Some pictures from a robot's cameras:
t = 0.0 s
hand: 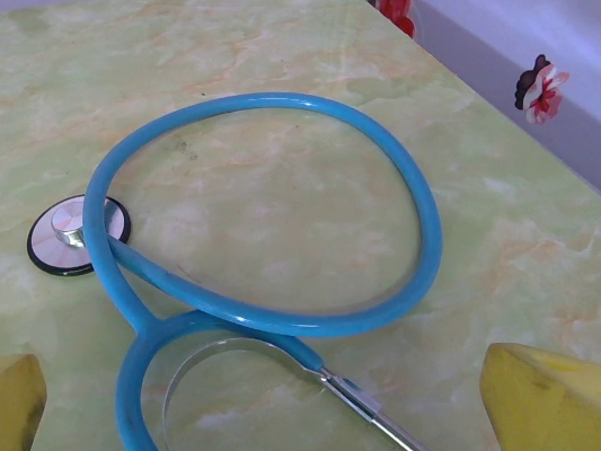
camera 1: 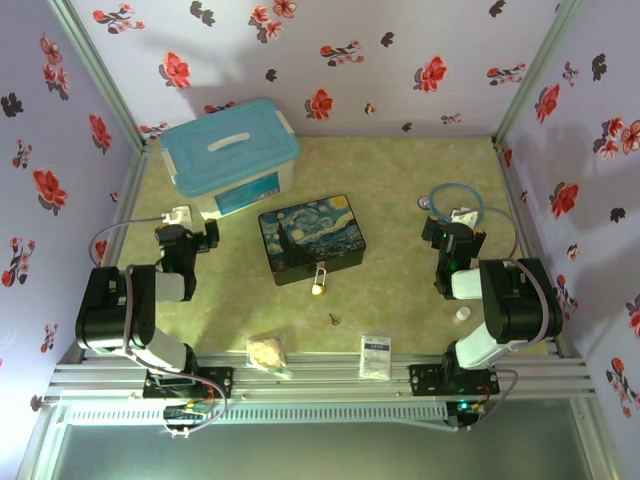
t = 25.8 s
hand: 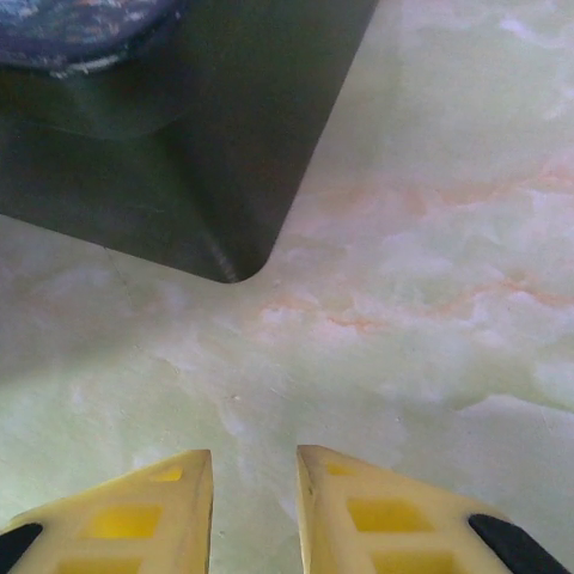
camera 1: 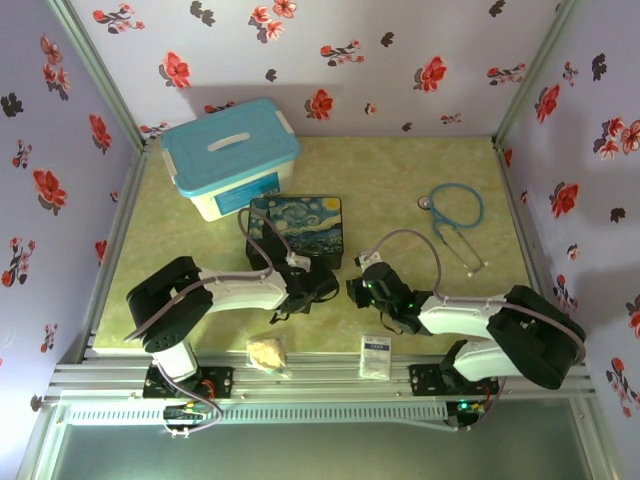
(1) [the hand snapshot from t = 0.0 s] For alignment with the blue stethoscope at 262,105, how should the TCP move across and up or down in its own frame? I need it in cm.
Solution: right by 0.3, then up by 1.3
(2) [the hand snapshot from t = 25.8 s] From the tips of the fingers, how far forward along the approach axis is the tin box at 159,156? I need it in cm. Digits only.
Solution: 2.3
